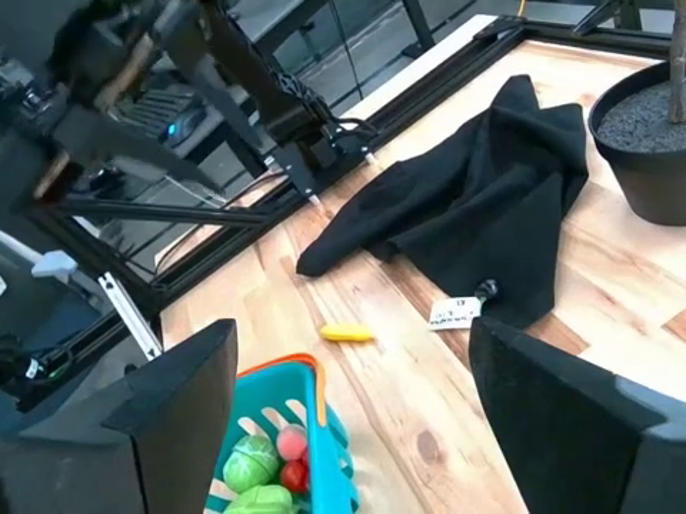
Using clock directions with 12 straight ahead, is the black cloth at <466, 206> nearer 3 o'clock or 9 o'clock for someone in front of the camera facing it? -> 9 o'clock
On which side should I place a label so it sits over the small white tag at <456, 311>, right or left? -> right
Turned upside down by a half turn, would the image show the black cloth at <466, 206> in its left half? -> yes
